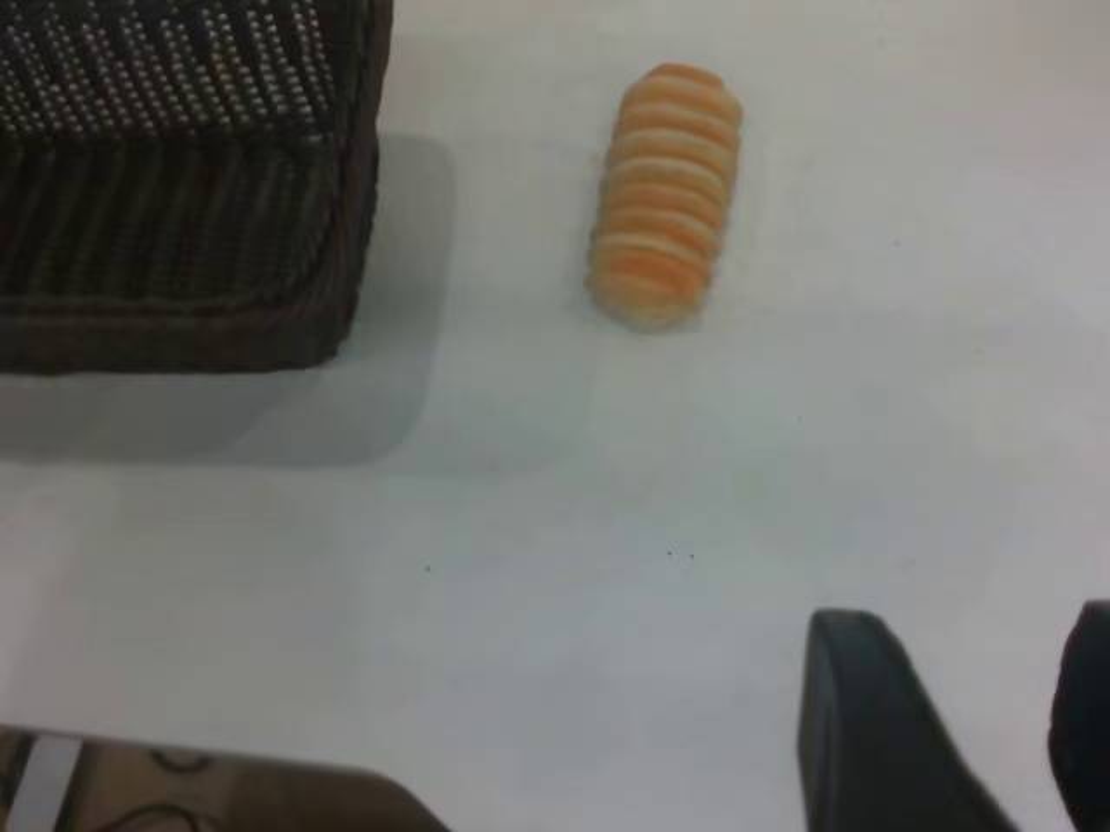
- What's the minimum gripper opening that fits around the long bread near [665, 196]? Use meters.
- ~0.064 m
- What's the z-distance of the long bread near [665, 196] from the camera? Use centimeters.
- ~49.4 cm
